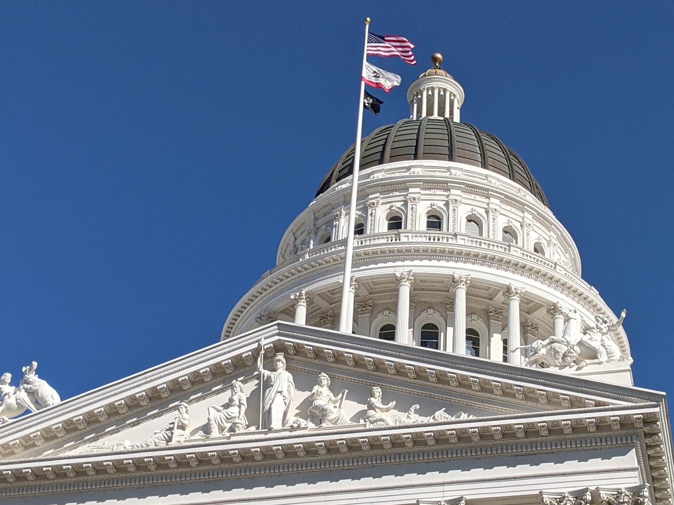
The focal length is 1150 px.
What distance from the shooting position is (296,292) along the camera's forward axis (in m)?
51.5

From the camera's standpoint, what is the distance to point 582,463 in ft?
83.2

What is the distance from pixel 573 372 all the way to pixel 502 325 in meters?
23.6

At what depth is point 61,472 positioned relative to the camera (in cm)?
2899

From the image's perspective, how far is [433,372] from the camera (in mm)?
27394

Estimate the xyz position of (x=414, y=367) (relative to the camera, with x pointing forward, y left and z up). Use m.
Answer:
(27.62, -1.87, -2.78)

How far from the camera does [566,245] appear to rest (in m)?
58.9

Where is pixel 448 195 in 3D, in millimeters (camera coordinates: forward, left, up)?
(54923, -5348, 2717)

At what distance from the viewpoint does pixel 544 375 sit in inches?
1036

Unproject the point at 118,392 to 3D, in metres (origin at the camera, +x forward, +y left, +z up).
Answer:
(29.82, 5.57, -3.60)

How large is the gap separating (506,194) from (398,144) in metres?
6.81

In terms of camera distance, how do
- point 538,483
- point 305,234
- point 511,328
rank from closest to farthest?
point 538,483 → point 511,328 → point 305,234

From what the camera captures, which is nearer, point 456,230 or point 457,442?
point 457,442

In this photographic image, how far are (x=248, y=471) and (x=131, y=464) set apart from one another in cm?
295

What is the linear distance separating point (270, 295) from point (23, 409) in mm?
22571

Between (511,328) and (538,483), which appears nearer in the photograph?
(538,483)

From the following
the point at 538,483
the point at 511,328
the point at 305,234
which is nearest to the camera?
the point at 538,483

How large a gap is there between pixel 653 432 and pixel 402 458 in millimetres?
5887

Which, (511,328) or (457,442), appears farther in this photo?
(511,328)

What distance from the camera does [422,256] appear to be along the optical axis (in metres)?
50.6

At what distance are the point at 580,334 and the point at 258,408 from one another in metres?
8.39

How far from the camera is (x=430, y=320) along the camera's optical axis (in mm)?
50958

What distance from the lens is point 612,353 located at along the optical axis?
27942 mm
